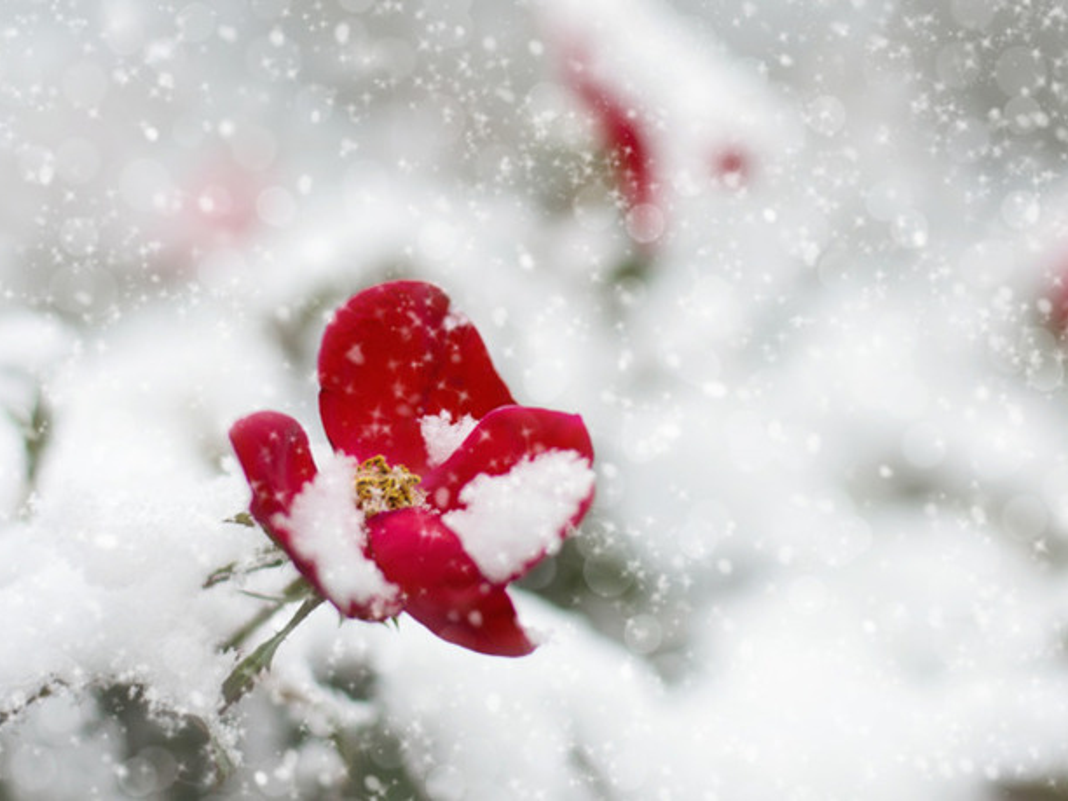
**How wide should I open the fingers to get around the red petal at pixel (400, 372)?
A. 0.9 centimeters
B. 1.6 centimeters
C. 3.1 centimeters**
C.

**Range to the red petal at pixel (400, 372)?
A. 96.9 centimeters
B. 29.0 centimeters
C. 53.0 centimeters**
B.

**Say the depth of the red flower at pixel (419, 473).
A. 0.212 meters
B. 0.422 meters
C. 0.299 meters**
C.

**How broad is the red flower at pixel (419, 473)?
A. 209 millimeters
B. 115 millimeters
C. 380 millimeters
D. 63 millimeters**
D.

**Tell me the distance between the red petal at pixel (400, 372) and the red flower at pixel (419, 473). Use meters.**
0.020 meters

